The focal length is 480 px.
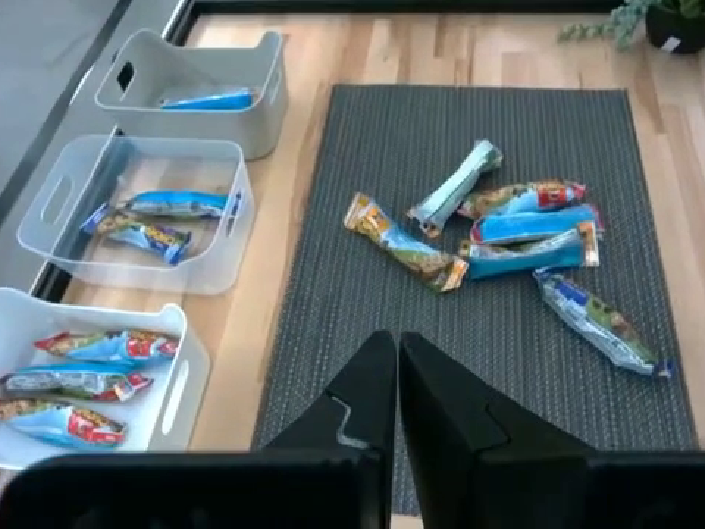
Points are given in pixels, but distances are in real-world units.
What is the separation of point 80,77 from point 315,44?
1.849m

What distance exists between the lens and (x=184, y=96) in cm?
62.4

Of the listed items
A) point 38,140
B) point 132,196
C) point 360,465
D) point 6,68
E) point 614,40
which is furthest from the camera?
point 6,68

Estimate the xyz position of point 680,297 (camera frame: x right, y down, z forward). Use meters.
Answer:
(0.299, 0.030, 0.430)

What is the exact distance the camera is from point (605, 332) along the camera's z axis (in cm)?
40.0

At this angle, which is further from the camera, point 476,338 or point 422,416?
point 476,338

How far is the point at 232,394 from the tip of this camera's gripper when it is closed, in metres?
0.350

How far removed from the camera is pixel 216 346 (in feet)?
1.474

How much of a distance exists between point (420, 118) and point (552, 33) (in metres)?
0.232

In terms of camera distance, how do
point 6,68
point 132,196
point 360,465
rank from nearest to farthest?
point 360,465
point 132,196
point 6,68

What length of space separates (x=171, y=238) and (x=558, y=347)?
0.384m

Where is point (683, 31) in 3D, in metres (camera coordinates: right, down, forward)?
(0.384, -0.270, 0.548)

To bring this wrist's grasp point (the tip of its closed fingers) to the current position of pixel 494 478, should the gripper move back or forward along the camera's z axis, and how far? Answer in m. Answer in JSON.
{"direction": "back", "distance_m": 0.057}

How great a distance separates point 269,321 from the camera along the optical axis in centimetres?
45.7

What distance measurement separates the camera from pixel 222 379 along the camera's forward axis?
43.2 centimetres

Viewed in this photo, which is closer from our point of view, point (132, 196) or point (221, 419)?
point (221, 419)

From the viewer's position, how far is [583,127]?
1.772 feet

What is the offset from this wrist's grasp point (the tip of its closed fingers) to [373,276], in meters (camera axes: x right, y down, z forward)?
(0.011, -0.008, 0.361)

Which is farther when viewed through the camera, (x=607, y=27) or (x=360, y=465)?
(x=607, y=27)

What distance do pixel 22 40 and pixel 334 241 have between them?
8.245 feet

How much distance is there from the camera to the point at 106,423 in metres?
0.394

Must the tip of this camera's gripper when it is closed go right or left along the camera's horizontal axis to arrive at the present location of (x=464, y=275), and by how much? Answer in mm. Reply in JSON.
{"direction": "right", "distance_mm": 98}

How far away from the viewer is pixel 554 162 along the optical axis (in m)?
0.519

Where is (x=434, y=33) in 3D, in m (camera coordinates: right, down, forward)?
(0.111, -0.315, 0.647)

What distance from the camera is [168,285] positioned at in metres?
0.470

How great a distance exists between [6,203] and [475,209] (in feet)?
6.185

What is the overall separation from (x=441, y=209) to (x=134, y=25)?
2.271 meters
